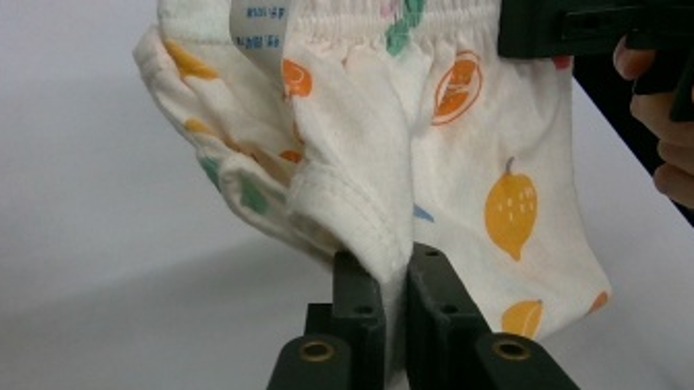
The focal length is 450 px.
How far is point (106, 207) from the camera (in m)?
0.229
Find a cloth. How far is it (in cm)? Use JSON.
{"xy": [401, 147], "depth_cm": 10.4}
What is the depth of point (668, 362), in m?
0.380
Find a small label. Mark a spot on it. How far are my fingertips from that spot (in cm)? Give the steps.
Where the fingertips would meet: pixel (387, 277), depth ≈ 11.4 cm
Small label: pixel (253, 27), depth ≈ 9.0 cm
Ahead = object depth − fingertip depth = 9.0 − 11.4 = -2.4 cm
Right of the fingertips ≈ -2.9 cm
Down from the fingertips ≈ -5.2 cm
Distance = √(ahead² + right² + down²) = √((-2.4)² + (-2.9)² + (-5.2)²) = 6.4 cm
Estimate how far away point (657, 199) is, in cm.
52.2
